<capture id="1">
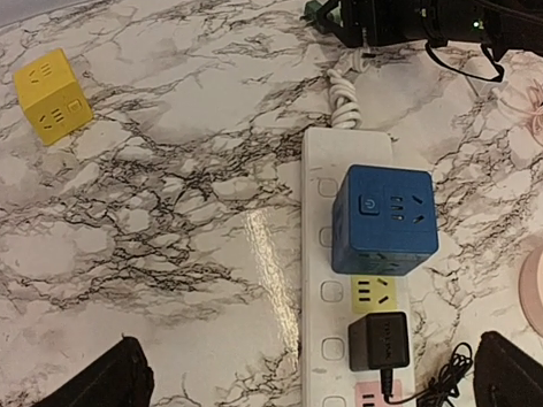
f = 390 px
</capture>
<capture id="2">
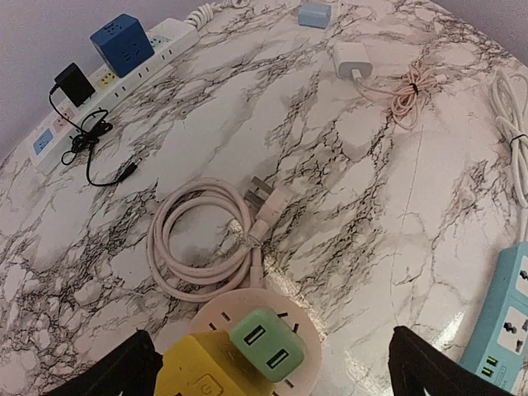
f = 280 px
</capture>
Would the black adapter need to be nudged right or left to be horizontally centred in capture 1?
Left.
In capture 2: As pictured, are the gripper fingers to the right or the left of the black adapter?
Right.
